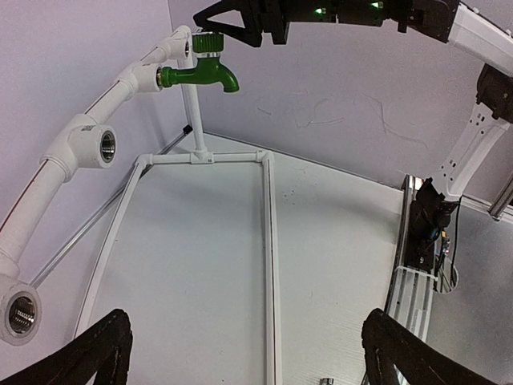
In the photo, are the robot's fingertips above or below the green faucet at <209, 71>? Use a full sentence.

The robot's fingertips appear below the green faucet at <209, 71> in the photo.

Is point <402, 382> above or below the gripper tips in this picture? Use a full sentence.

In the picture, point <402, 382> is below the gripper tips.

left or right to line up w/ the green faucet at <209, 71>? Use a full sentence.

To reach the green faucet at <209, 71>, the hand has to go left.

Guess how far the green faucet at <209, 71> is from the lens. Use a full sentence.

Relative to the camera, the green faucet at <209, 71> sits at a depth of 29.9 centimeters.

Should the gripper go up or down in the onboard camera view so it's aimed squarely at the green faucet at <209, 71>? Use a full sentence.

Pointing the TCP at the green faucet at <209, 71> means moving it in the image up.

